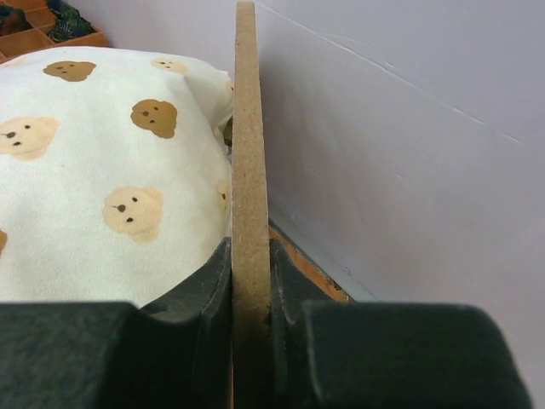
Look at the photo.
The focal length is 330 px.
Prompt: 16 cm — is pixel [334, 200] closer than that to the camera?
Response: No.

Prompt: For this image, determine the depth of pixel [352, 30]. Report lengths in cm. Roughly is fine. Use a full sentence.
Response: Pixel [352, 30] sits 26 cm from the camera.

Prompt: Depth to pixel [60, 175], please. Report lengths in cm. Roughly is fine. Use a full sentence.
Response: The camera sees pixel [60, 175] at a depth of 19 cm.

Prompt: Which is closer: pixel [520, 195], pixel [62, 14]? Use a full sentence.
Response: Comparing how far pixel [520, 195] and pixel [62, 14] are from the camera, the nearer is pixel [520, 195].

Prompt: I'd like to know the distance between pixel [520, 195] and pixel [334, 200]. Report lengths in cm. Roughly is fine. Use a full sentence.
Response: Taking depth into account, pixel [520, 195] and pixel [334, 200] are 18 cm apart.

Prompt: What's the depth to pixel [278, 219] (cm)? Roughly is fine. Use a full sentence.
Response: Pixel [278, 219] has a depth from the camera of 47 cm.

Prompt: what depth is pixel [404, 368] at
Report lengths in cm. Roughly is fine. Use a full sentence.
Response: The distance between the lens and pixel [404, 368] is 3 cm.

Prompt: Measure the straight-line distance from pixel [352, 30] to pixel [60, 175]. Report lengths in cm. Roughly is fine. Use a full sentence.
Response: The vector from pixel [352, 30] to pixel [60, 175] has a length of 23 cm.

